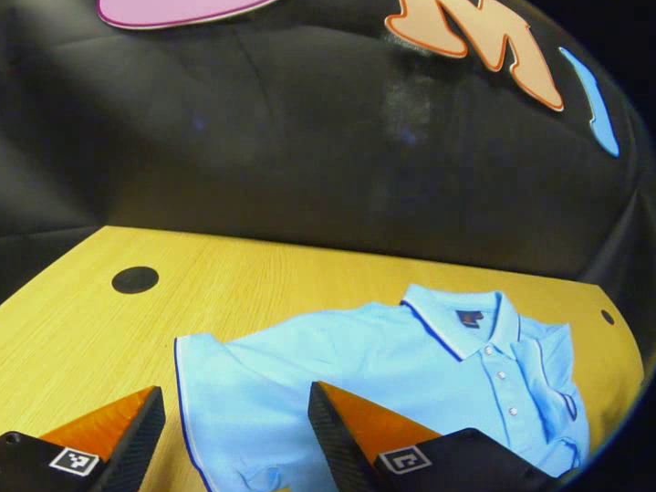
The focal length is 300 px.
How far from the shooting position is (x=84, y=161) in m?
0.262

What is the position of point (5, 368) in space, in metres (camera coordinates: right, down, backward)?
(-0.239, 0.108, -0.098)

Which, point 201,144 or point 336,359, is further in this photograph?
point 201,144

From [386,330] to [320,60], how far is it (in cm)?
31.3

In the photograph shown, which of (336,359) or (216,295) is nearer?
(336,359)

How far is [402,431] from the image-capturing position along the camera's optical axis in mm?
94

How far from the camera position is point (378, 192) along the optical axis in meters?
0.346

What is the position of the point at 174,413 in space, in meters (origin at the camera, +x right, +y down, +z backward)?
(-0.089, 0.122, -0.136)

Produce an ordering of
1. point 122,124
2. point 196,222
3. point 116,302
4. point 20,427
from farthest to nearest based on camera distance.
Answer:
1. point 196,222
2. point 122,124
3. point 116,302
4. point 20,427

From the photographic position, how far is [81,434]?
0.055 metres

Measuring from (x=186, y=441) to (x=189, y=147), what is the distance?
319 mm

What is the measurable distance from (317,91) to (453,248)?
292 millimetres

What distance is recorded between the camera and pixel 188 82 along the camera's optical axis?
24.5cm

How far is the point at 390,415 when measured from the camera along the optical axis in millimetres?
108

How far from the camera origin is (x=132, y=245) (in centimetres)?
30.9

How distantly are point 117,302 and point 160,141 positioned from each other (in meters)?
0.210

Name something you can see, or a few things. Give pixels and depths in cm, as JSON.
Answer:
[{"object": "wooden table", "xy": [67, 335], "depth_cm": 15.7}, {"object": "shirt", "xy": [377, 362], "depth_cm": 21.4}]

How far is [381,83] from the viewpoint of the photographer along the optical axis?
0.922 feet
